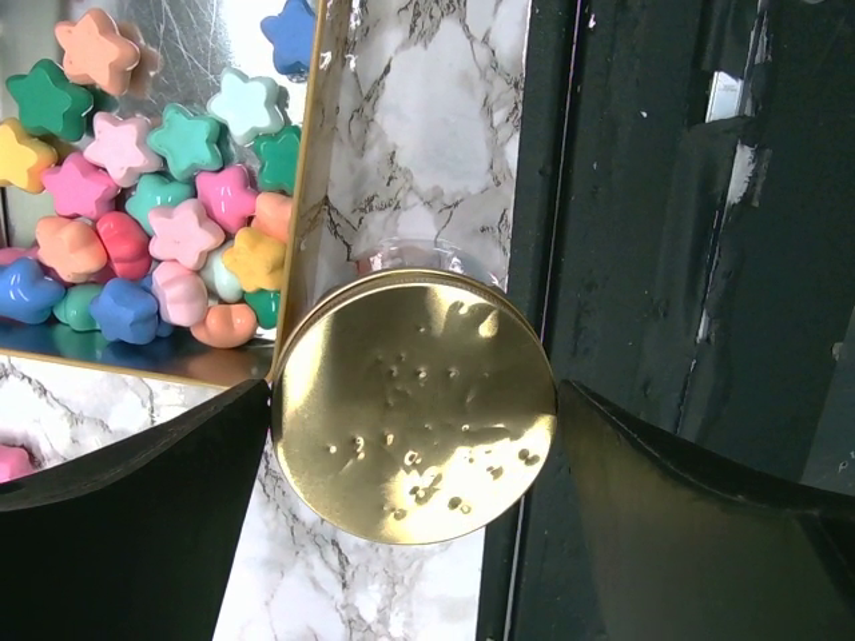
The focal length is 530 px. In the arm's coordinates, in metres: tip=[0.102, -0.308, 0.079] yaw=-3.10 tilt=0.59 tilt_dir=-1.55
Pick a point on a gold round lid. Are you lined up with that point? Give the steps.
Gold round lid: pixel (416, 405)
Spot straight below the gripper: (408, 392)
Gap right in the image ≈ 0.002 m
Gap up in the image ≈ -0.003 m
Image right, in the arm's axes = (cos(yaw), sin(yaw)) = (cos(-3.10), sin(-3.10)) = (-0.999, -0.042)
Image up, in the arm's axes = (-sin(yaw), cos(yaw)) = (0.042, -0.999)
Move = gap right × image right + gap up × image up = 0.002 × (-0.999, -0.042) + (-0.003) × (0.042, -0.999) = (-0.002, 0.003) m
New position = tip + move = (0.102, -0.308) + (-0.002, 0.003) = (0.100, -0.305) m
Length of the move = √((-0.002)² + 0.003²) = 0.004 m
Lined up (within 0.02 m)? 0.004 < 0.02, so yes
